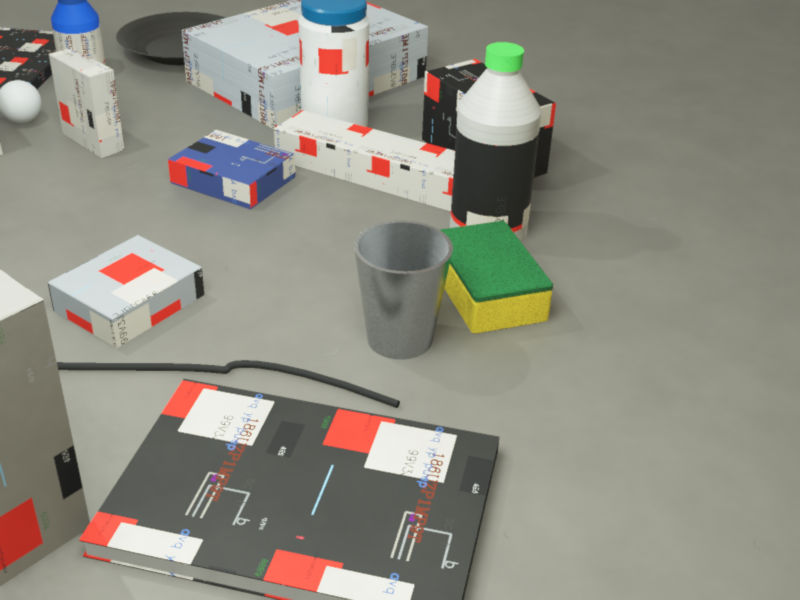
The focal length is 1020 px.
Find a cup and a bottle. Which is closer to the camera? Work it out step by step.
Cup: at (401, 294), depth ≈ 71.8 cm
Bottle: at (496, 145), depth ≈ 83.2 cm
Depths: 71.8 < 83.2
Closer: cup
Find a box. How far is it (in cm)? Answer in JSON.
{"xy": [269, 60], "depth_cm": 106.2}
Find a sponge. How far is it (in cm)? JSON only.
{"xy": [495, 278], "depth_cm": 78.9}
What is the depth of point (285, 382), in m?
0.74
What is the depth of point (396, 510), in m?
0.62
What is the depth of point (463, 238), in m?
0.83
